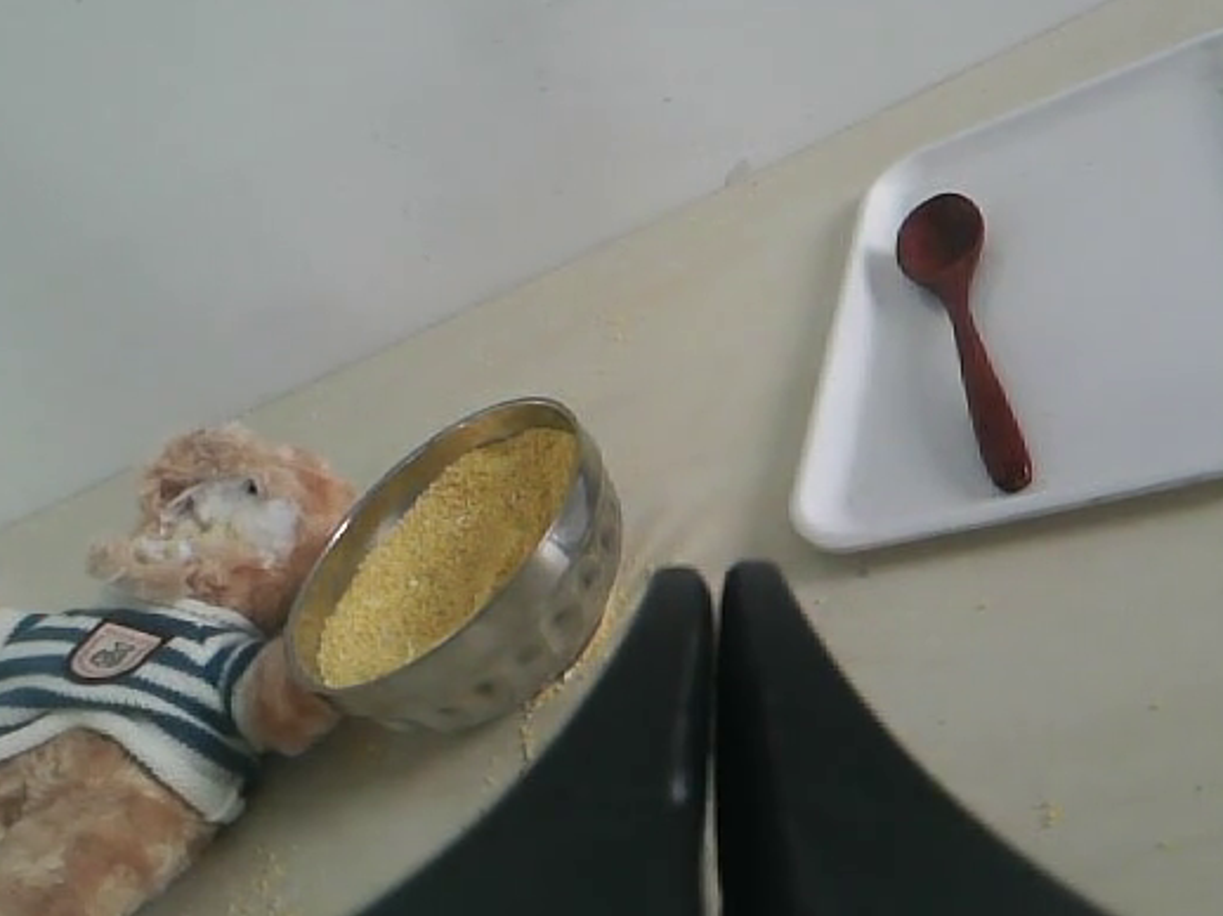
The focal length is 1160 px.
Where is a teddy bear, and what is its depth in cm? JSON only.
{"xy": [128, 716], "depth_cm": 44.0}
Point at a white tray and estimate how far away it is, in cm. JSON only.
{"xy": [1167, 305], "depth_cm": 41.7}
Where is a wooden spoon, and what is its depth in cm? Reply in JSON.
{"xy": [943, 234], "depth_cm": 51.0}
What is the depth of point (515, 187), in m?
0.741
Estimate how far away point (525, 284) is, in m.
0.785
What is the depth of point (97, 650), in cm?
46.0
